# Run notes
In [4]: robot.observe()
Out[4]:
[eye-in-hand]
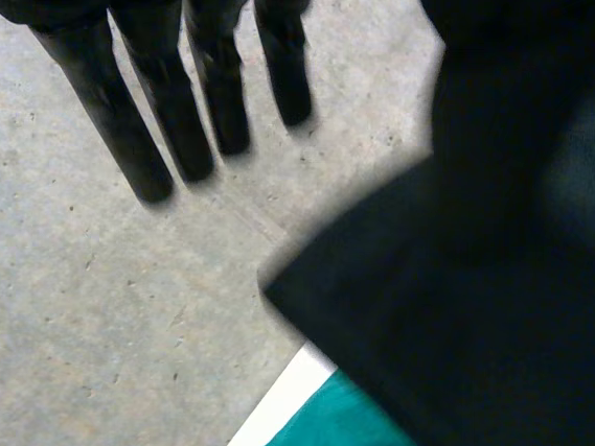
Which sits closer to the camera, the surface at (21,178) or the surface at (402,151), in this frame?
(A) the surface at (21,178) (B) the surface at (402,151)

A

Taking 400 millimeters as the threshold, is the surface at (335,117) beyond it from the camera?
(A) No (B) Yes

B

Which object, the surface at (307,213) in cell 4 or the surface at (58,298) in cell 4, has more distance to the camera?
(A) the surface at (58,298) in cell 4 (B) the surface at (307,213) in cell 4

B

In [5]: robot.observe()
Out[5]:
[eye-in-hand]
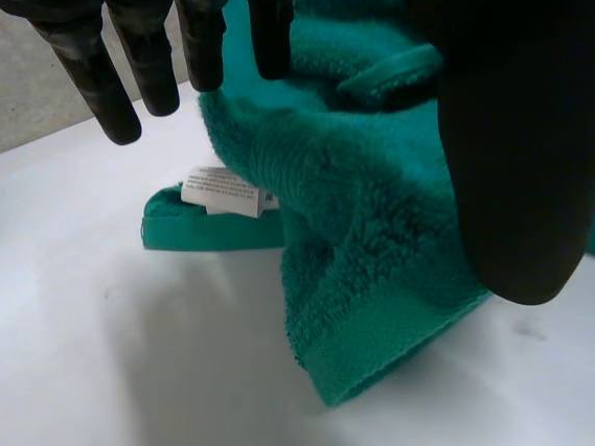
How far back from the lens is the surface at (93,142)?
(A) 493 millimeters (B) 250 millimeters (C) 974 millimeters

A

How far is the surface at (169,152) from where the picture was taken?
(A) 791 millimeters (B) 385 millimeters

B

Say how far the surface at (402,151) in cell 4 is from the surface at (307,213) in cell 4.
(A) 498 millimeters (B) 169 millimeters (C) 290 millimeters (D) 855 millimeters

B

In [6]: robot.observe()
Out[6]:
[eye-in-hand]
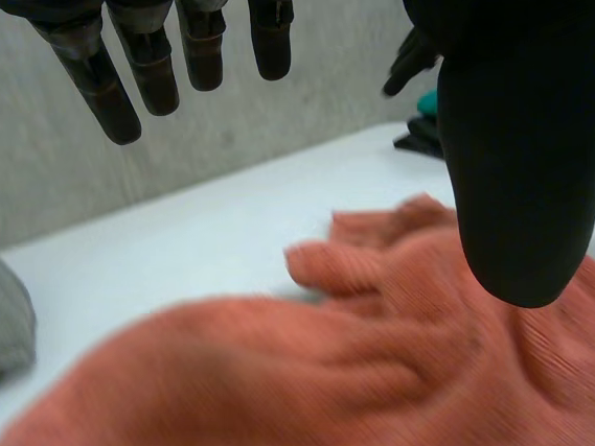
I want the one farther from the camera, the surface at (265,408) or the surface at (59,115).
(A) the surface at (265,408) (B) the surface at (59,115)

B

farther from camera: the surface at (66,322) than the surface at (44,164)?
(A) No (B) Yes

A

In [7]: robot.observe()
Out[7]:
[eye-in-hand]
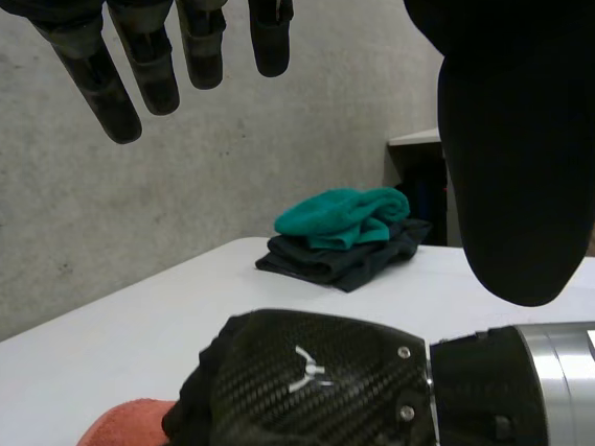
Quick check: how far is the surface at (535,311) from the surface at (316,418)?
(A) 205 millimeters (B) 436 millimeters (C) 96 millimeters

B

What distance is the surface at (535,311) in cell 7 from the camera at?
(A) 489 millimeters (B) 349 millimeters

A

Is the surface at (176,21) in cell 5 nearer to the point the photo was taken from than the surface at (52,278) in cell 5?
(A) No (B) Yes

A

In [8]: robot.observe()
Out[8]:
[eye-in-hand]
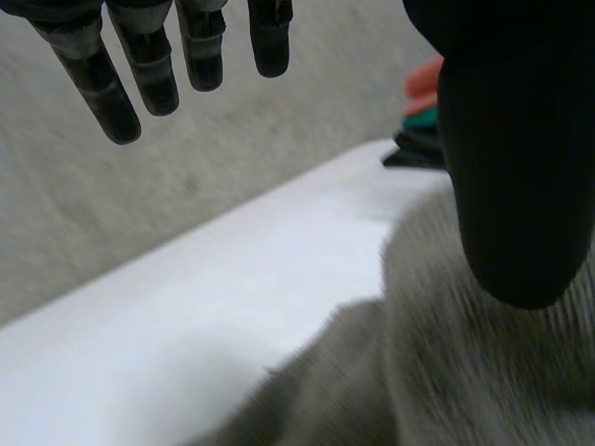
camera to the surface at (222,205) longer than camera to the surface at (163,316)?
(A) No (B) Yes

B

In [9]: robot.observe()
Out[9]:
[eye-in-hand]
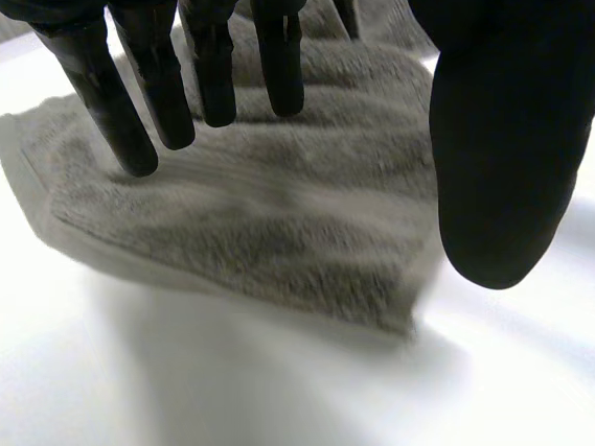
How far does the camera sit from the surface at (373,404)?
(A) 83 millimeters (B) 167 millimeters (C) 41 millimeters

B

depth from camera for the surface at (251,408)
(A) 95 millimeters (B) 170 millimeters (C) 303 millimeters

B

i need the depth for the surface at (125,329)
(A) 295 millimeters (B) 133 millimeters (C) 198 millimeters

C

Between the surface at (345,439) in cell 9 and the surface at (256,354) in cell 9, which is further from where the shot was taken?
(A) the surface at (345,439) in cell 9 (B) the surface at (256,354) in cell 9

B

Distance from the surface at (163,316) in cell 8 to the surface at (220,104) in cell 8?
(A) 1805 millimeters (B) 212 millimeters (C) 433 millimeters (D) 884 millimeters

C

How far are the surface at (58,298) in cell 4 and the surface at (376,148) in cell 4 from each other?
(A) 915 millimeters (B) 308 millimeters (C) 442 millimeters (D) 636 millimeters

C

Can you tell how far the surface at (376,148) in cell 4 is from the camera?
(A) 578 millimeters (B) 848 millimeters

A

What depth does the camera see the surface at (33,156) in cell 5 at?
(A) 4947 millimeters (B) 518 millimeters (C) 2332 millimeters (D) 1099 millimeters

B

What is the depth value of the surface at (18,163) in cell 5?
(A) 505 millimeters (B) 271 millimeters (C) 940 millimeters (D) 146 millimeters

A

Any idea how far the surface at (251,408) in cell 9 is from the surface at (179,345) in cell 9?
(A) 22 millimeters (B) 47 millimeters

B

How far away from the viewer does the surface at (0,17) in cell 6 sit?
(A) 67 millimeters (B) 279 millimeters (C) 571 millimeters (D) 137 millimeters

C

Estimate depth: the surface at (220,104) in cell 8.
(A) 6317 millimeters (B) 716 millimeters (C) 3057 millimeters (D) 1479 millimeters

B

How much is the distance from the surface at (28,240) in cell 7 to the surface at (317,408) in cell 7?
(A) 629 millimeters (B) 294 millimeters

A

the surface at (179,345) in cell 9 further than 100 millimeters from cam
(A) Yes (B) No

A

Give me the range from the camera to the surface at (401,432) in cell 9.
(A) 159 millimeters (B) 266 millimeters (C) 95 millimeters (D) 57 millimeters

A

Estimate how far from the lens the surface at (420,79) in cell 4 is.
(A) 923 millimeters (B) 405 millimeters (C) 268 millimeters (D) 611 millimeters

D

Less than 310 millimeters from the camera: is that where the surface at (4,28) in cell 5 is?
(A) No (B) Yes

A

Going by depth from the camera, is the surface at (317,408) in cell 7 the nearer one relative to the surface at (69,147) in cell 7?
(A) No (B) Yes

B

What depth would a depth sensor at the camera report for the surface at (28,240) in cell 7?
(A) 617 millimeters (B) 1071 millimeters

A

